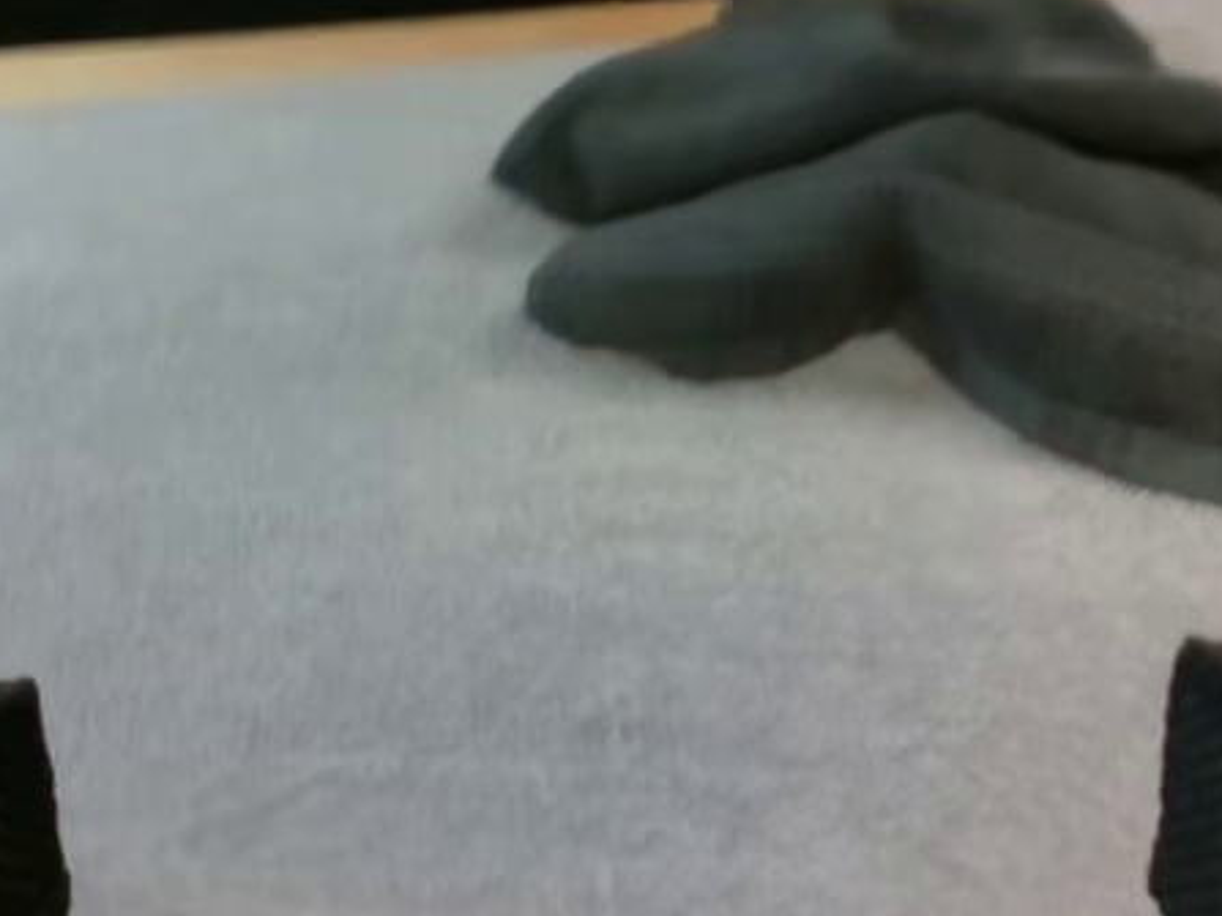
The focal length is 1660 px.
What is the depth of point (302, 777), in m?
0.513
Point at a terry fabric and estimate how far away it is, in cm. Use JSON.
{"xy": [810, 66], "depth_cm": 58.0}
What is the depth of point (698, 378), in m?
0.586
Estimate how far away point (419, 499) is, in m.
0.579
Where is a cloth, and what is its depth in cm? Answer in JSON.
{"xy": [512, 693], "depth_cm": 51.6}
